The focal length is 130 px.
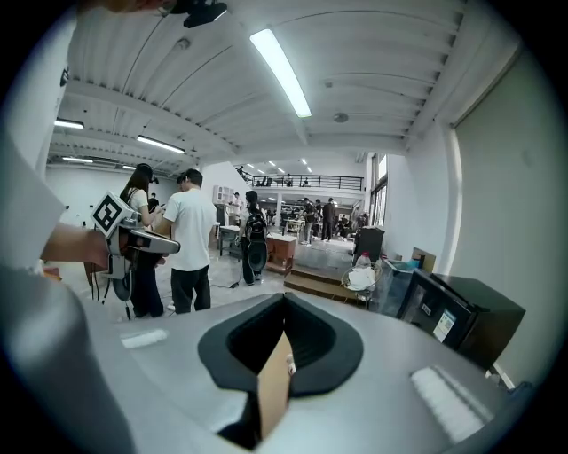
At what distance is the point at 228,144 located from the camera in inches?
113.86

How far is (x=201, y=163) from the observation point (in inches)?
150.34

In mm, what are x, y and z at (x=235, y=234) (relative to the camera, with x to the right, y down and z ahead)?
(-1212, 215, 3310)

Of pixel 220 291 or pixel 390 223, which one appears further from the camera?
pixel 390 223

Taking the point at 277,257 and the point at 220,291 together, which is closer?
the point at 220,291

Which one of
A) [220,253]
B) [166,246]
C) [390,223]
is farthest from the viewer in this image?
[220,253]

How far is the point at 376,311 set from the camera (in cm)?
131.4

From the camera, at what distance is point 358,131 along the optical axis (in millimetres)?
1985

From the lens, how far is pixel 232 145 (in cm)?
299.1

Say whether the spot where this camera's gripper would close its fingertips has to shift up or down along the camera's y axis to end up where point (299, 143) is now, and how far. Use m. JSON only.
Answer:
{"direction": "up", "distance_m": 1.778}

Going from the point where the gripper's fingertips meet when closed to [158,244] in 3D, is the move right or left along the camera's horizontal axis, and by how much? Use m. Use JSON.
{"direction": "left", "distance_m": 0.230}

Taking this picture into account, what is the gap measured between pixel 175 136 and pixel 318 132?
10.836 ft

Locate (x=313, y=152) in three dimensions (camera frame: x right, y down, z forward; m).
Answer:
(0.658, -1.579, 2.643)

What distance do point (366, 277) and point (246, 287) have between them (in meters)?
1.79

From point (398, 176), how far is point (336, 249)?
271.8 cm

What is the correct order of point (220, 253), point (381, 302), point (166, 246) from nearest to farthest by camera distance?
point (166, 246) → point (381, 302) → point (220, 253)

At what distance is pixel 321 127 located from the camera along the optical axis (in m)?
2.09

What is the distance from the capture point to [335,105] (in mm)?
1485

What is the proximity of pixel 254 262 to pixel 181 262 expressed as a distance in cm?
131.4

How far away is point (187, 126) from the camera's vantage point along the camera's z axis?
6.199ft

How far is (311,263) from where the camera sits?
2870mm

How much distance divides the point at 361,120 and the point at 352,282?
2.46m

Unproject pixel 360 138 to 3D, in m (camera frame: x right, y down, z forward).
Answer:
(1.463, -1.651, 2.060)

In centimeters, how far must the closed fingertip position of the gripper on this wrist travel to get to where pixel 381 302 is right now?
188.0

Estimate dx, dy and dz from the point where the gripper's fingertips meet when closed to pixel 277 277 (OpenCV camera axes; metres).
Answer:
(-0.109, 0.967, 2.471)

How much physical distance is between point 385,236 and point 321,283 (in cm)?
211.1

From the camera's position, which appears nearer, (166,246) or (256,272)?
(166,246)
